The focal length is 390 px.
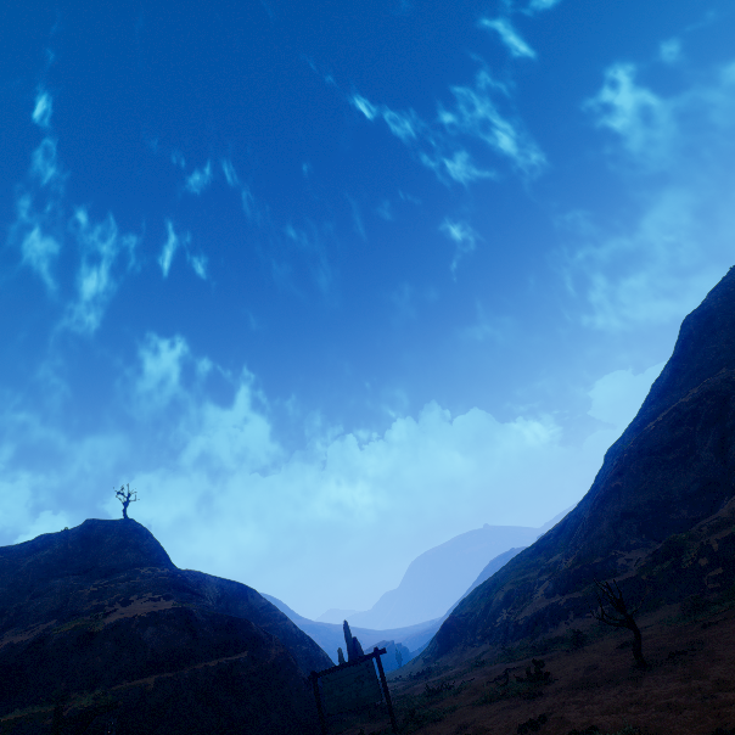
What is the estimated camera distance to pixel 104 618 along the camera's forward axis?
778 inches

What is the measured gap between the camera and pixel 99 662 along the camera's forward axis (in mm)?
15895

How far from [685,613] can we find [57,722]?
19366 mm

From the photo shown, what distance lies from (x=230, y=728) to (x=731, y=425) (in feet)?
97.8

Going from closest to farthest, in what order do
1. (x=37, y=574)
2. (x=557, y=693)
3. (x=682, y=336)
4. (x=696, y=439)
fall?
(x=557, y=693), (x=696, y=439), (x=37, y=574), (x=682, y=336)

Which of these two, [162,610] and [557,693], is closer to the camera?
[557,693]

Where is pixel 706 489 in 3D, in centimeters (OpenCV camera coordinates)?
(2022, 737, 2360)

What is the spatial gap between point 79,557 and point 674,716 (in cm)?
4415

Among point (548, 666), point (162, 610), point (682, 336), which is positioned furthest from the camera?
point (682, 336)

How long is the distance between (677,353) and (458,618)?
35.5 meters

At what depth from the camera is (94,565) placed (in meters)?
32.6

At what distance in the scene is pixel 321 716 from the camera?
13165 millimetres

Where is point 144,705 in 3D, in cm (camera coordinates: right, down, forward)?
(-776, 1173, 1313)

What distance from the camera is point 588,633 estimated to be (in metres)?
18.9

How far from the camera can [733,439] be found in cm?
2292

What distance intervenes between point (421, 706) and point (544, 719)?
10.3 m

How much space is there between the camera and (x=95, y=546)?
118 feet

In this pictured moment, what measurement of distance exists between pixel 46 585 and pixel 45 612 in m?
7.74

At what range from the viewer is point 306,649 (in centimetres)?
3399

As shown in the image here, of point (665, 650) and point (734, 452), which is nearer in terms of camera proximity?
point (665, 650)

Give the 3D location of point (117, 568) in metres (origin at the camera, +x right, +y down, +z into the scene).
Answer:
(-21.61, 17.42, 32.82)

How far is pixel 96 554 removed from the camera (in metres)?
34.5

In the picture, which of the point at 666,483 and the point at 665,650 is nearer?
the point at 665,650
